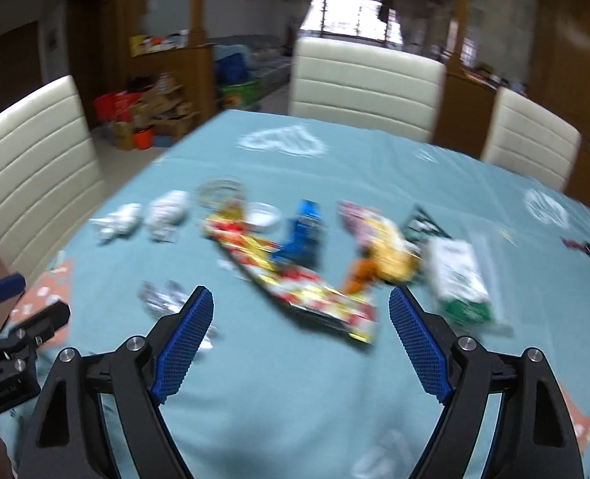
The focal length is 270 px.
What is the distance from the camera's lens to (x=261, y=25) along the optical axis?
387.5cm

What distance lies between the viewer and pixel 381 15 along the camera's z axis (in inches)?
146.42

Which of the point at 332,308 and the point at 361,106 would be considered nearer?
the point at 332,308

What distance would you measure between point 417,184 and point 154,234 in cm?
39.3

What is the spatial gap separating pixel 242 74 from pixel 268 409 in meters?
2.879

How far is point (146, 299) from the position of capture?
0.217 metres

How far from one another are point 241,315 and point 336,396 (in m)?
0.107

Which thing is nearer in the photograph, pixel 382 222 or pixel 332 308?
pixel 332 308

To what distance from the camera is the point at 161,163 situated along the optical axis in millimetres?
407

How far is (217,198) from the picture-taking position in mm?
341

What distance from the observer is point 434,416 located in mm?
158

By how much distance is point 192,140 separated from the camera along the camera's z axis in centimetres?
47.0

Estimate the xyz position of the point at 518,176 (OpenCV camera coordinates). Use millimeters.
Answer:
(569, -151, 481)

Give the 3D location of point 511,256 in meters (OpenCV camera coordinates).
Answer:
(0.312, 0.031, 0.288)

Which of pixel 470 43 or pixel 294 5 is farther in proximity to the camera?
pixel 294 5

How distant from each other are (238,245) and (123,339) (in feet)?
0.488

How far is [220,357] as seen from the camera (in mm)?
196
